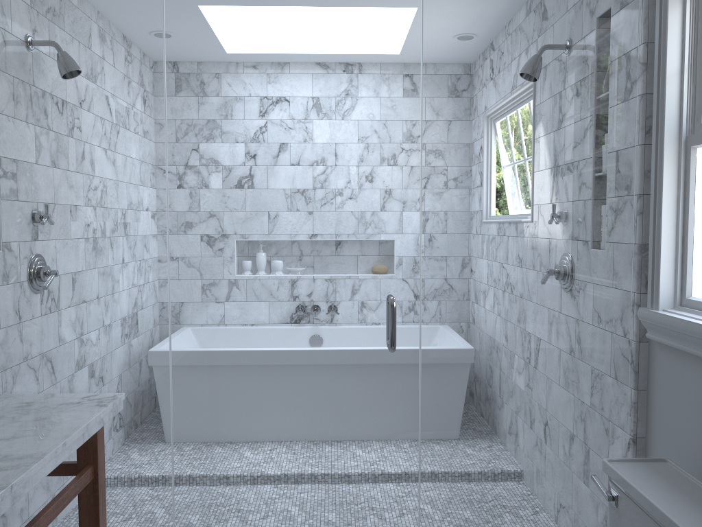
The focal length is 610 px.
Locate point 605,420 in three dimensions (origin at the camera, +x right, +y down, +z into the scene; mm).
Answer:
(1816, 1117, 4336)

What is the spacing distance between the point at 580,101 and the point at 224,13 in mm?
3973

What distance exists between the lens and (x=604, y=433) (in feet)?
14.1

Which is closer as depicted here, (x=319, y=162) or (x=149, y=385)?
(x=149, y=385)

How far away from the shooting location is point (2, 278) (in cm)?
456

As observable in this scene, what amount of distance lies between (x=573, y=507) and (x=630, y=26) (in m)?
4.12

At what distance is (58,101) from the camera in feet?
18.0

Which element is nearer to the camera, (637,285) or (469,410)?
(637,285)

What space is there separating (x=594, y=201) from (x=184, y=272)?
3893 millimetres

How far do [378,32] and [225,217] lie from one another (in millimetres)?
2766

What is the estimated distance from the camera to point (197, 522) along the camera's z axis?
407 cm

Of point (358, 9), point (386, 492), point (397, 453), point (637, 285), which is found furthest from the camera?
point (358, 9)

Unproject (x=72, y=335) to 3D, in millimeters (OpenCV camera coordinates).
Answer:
(-2194, 570, 4787)

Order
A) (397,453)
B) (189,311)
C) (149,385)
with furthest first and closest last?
(189,311) → (149,385) → (397,453)

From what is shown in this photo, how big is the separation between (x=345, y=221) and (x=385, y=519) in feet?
10.2

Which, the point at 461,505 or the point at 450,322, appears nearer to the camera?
the point at 461,505

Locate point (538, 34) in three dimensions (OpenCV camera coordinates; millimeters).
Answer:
(1881, -2293, 6098)

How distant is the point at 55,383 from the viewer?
4.53m

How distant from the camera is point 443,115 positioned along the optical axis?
22.6 ft

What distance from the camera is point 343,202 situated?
639 cm

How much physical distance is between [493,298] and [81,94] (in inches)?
171

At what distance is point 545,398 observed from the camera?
4.75m

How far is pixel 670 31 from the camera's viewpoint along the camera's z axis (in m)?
1.85
